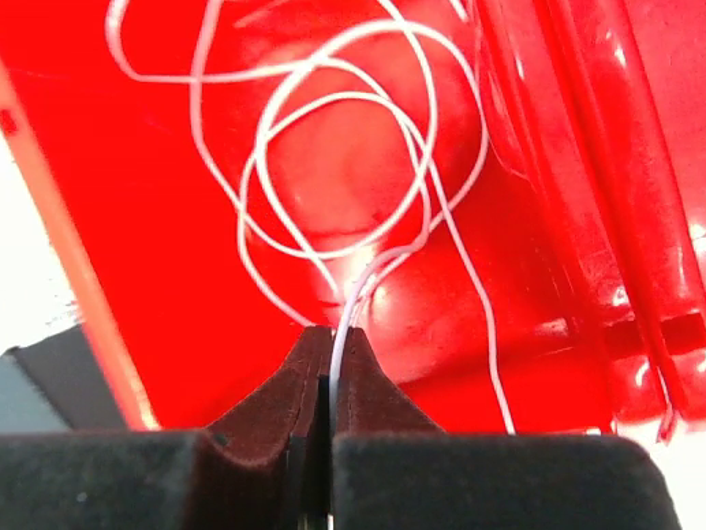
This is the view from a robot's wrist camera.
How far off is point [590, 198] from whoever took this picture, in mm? It's roughly 93 mm from the lens.
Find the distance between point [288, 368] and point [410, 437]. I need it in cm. They're about 7.7 cm apart.
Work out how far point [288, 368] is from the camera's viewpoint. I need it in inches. I'd say 4.3 in.
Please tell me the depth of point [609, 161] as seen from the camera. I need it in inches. I'd say 3.6 in.
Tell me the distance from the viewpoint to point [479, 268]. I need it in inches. Roughly 7.1 in from the viewpoint.
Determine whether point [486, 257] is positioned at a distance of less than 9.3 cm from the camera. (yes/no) No
